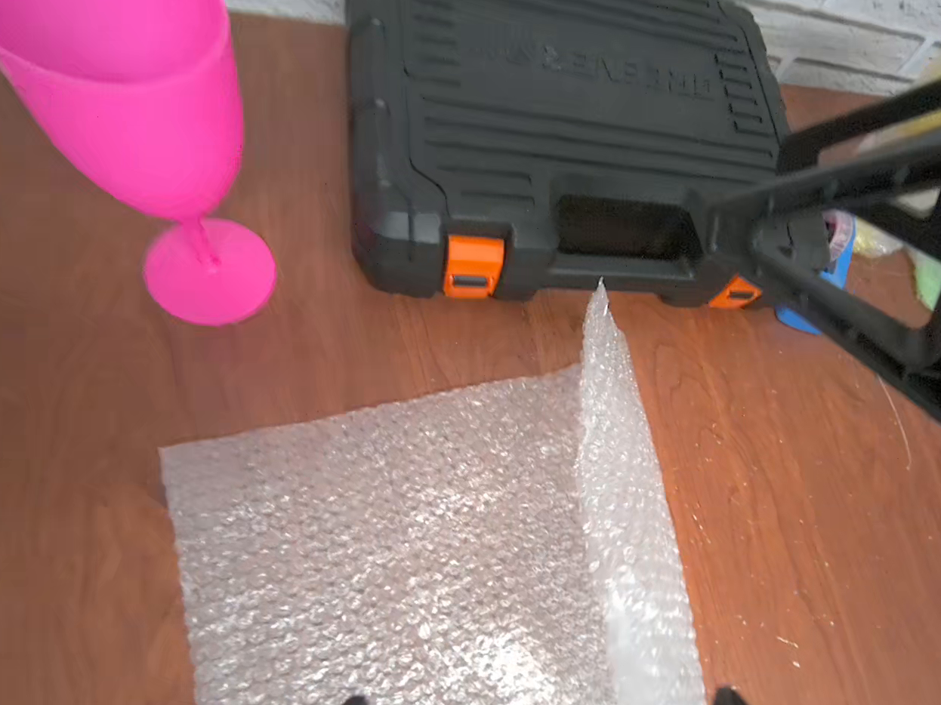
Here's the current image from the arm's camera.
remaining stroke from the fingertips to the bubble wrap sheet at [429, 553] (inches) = 7.2
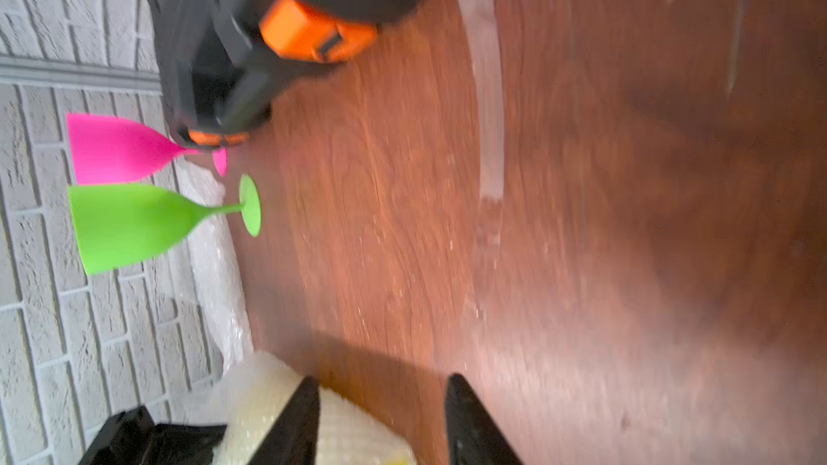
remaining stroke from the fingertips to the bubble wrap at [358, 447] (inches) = 2.3
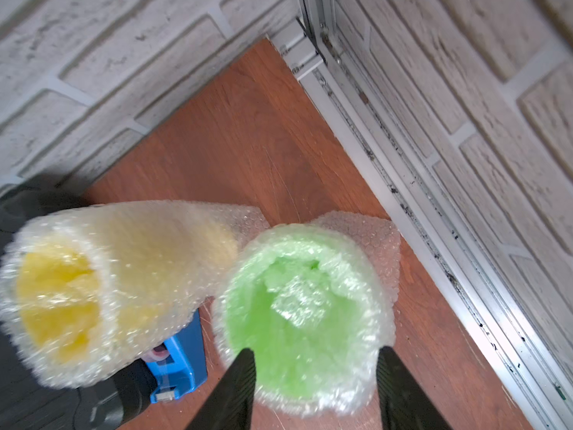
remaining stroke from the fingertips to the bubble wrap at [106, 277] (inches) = 2.3
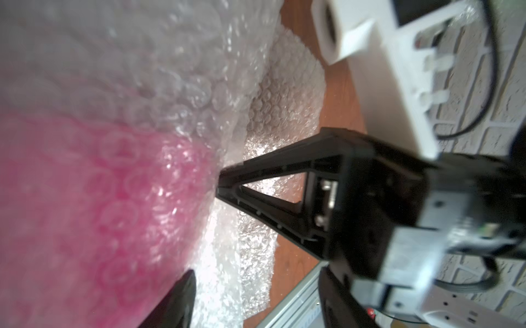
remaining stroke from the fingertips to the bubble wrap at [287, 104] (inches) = 5.6
